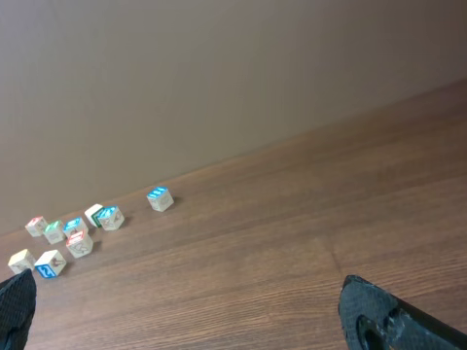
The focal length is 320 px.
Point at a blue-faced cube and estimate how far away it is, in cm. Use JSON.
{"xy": [51, 262], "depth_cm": 48.7}
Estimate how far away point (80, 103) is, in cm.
59.5
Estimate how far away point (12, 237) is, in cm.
71.1
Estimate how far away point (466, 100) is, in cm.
47.7
